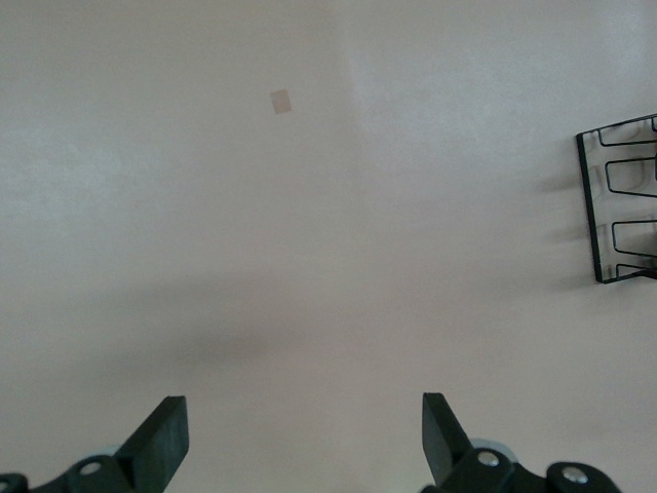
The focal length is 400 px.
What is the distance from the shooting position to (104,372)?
59.5 centimetres

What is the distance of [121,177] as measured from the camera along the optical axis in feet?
1.813

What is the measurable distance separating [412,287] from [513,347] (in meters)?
0.187

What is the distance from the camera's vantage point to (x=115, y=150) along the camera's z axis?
0.547m

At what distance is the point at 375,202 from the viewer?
568 millimetres

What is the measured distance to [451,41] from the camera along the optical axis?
1.760 feet

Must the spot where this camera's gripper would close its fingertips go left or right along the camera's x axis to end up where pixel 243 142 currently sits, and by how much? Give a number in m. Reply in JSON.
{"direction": "left", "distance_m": 0.111}

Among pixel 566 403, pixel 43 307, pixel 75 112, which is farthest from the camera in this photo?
pixel 566 403

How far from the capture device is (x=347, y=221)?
571 mm

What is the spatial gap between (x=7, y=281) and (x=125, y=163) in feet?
0.812

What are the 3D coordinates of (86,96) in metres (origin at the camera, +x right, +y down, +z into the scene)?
(-0.332, -0.210, 0.535)

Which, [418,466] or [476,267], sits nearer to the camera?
[476,267]

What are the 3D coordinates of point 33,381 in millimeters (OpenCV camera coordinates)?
(-449, 196, 594)

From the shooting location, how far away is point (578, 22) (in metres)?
0.537

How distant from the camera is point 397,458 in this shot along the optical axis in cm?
63.0

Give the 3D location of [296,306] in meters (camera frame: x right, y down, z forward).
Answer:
(-0.052, 0.082, 0.588)

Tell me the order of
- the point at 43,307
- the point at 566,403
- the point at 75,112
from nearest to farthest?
the point at 75,112
the point at 43,307
the point at 566,403

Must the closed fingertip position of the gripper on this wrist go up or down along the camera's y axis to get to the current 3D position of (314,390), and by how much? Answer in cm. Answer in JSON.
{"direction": "down", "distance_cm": 15.2}

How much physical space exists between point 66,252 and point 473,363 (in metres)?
0.625

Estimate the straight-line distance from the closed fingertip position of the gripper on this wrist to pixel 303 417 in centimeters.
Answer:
49.3

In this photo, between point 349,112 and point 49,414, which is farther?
point 49,414

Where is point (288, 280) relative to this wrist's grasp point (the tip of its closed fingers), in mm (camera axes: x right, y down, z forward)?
(-52, -19, 417)

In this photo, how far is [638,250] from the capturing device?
1.929ft

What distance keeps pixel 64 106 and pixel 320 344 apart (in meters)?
0.488

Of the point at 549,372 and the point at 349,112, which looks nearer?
the point at 349,112

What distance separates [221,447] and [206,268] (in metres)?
0.285

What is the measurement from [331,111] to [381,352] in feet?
1.176
